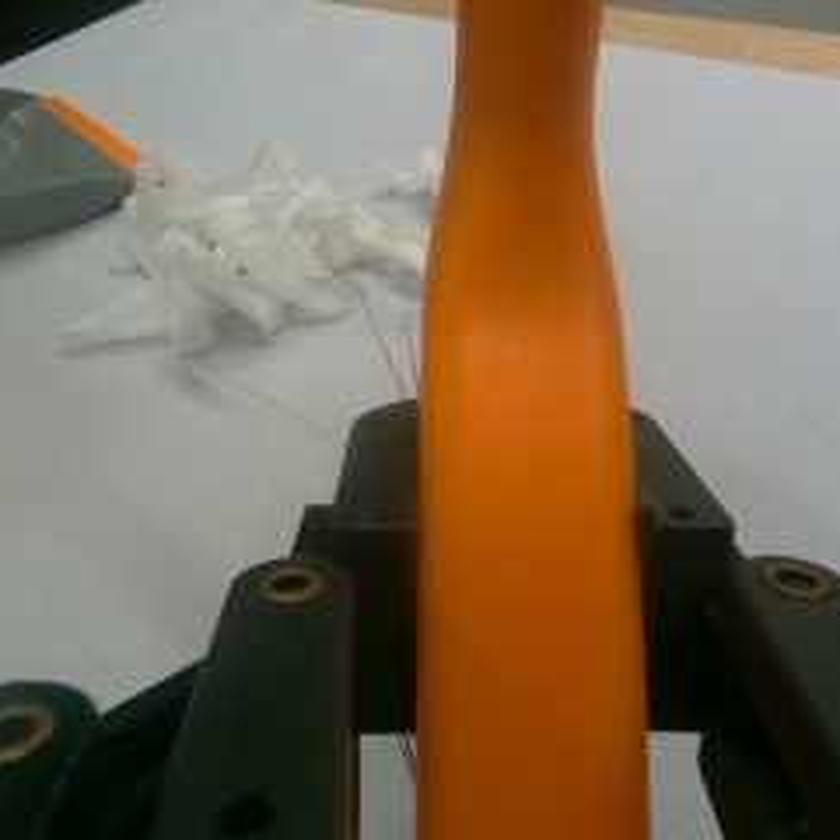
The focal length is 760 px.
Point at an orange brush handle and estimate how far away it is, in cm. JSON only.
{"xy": [530, 586], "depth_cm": 7.4}
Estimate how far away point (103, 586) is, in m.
0.217
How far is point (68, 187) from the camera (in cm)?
35.7
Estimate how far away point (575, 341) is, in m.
0.083
